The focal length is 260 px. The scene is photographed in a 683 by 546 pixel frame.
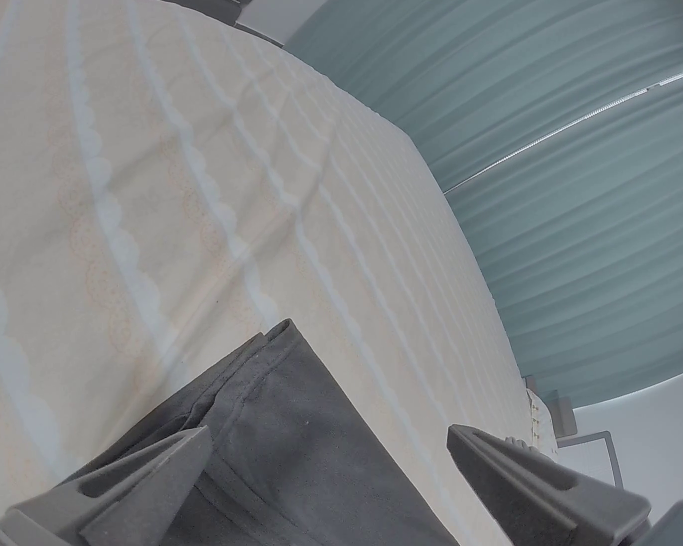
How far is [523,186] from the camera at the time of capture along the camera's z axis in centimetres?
120.8

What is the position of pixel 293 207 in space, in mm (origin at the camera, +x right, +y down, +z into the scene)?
(-45, -62, 241)

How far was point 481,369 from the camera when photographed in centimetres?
53.6

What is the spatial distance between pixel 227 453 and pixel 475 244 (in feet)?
5.21

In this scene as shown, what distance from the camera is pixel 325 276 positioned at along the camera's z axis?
239mm

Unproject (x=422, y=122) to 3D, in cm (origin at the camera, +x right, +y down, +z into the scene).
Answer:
(47.1, -88.2, 138.3)

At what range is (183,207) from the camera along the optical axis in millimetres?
156

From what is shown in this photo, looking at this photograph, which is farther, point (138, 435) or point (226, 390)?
point (226, 390)

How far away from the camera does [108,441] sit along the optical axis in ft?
0.24

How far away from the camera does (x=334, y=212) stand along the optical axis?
29.8 cm

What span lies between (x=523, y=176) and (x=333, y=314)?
148.6cm

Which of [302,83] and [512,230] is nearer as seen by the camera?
[302,83]

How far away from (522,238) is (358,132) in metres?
1.21

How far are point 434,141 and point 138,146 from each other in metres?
1.56

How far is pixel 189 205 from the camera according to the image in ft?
0.52

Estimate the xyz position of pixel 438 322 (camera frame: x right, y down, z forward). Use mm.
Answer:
(164, 80, 417)

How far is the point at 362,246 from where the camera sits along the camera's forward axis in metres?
0.32

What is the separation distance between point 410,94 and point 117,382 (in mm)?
1771

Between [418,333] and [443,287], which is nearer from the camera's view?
[418,333]

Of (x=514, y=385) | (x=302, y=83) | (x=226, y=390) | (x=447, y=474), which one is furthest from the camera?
(x=514, y=385)

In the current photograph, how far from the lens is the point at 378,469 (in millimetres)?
172

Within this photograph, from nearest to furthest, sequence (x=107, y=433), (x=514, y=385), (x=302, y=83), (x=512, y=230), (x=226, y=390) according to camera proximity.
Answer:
(x=107, y=433) < (x=226, y=390) < (x=302, y=83) < (x=514, y=385) < (x=512, y=230)

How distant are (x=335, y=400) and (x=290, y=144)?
278 millimetres
